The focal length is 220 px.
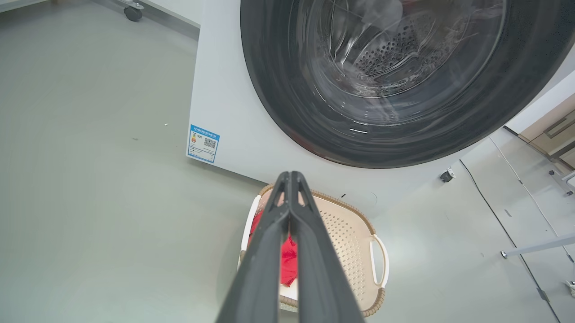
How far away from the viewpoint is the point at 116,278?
1.261 ft

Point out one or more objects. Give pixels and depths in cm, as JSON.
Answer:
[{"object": "basket", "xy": [348, 229], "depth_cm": 55.3}]

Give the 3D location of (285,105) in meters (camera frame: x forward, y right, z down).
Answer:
(0.410, -0.007, -0.125)

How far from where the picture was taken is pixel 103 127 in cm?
55.1

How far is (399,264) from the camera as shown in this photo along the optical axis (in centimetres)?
71.4

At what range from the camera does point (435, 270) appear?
30.33 inches

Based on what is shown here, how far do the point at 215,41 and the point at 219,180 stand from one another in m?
0.35

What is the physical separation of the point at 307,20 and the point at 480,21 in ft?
0.88

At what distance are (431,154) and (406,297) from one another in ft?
1.53

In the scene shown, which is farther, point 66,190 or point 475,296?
point 475,296

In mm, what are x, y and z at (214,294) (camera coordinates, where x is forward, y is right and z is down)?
(432, -149, 246)

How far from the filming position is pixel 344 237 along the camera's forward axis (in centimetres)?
56.7

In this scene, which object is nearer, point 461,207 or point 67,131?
point 67,131

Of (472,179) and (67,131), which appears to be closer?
(67,131)

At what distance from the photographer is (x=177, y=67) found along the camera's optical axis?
0.82 metres

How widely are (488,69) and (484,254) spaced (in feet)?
3.28

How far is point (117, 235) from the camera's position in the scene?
42.6cm

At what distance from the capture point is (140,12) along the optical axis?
911mm
